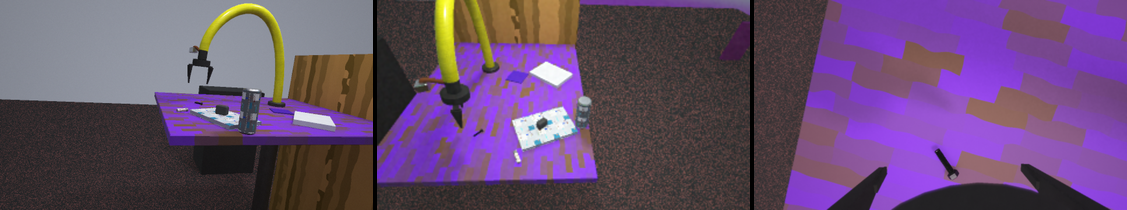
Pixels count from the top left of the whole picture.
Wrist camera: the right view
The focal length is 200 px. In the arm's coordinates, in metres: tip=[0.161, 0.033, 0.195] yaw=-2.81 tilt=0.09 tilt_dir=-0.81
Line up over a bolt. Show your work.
Bolt: at (947, 165)
Where the gripper would land: (951, 136)
Error right in the image ≈ -0.005 m
Error up in the image ≈ -0.033 m
Image right, in the arm's axes = (cos(yaw), sin(yaw)) = (cos(-2.81), sin(-2.81)) = (-0.946, -0.326)
Image up, in the arm's axes = (-sin(yaw), cos(yaw)) = (0.326, -0.946)
Move = error right * image right + error up * image up = -0.005 * (-0.946, -0.326) + (-0.033) * (0.326, -0.946) = (-0.006, 0.033) m
Target = tip + move = (0.161, 0.033) + (-0.006, 0.033) = (0.155, 0.066) m
Length of the move = sqrt((-0.006)^2 + 0.033^2) = 0.034 m
Lined up before the move (within 0.02 m)? 0.034 >= 0.02, so no
